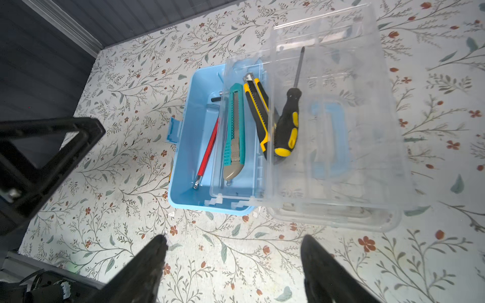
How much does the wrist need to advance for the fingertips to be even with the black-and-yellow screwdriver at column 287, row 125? 12.3 cm
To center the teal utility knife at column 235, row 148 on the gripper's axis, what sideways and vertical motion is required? 0.4 cm to the right and 2.9 cm down
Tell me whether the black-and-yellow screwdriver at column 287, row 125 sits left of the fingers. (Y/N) N
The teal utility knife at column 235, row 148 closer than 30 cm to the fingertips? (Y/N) Y
